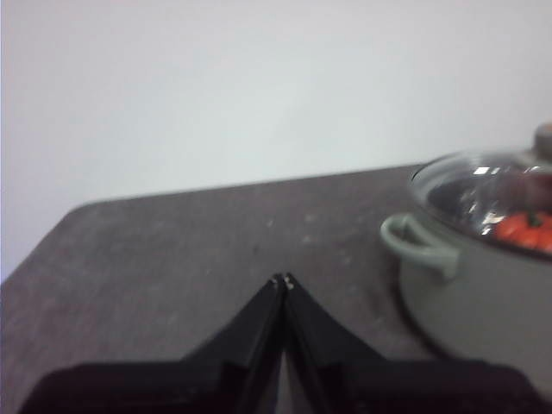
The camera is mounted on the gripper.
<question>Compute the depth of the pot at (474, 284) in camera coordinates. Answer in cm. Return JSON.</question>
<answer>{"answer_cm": 28.6}</answer>
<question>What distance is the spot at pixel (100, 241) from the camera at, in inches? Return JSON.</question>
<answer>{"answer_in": 24.8}</answer>
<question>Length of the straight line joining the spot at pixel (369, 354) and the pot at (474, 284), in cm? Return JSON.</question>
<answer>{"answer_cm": 23.9}</answer>
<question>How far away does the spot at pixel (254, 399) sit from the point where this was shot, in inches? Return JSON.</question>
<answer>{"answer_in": 3.2}</answer>
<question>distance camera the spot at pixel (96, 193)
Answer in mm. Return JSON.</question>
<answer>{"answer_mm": 786}</answer>
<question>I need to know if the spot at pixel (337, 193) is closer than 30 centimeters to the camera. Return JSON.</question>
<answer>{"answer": false}</answer>
